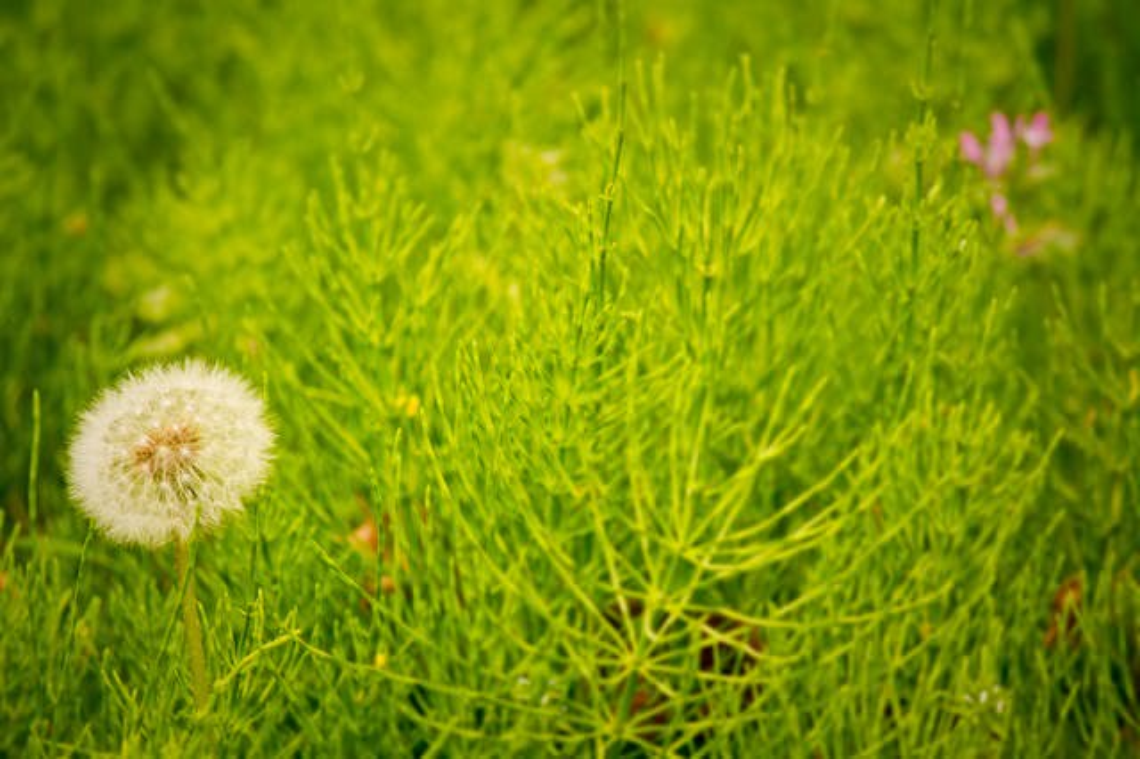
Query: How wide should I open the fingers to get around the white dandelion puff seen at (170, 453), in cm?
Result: 4.4
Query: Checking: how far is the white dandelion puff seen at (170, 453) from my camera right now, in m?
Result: 0.350
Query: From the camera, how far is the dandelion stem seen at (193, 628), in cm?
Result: 34.3
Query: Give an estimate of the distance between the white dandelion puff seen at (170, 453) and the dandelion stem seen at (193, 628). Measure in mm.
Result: 37
